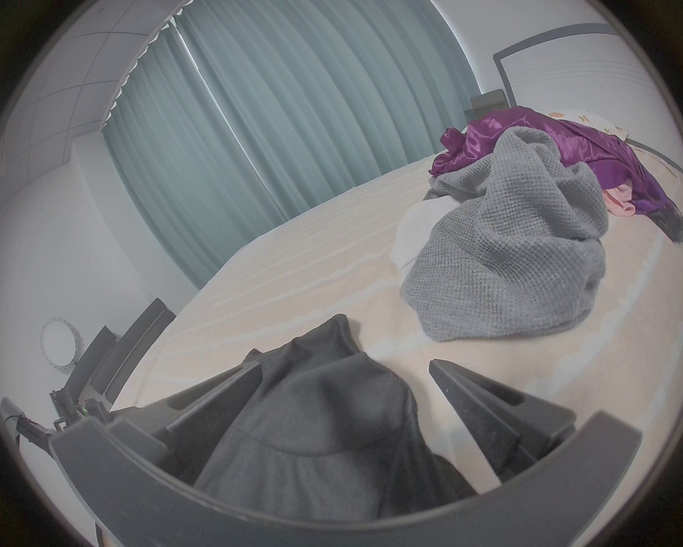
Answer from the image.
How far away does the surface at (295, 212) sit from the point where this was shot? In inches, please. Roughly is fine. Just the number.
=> 54
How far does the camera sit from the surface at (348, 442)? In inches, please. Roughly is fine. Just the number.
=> 4
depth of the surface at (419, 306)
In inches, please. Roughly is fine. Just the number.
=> 5
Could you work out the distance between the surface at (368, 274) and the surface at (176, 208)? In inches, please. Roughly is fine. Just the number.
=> 85
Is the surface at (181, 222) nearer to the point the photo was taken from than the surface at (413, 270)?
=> Nope
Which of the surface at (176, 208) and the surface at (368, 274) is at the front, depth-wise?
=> surface at (368, 274)
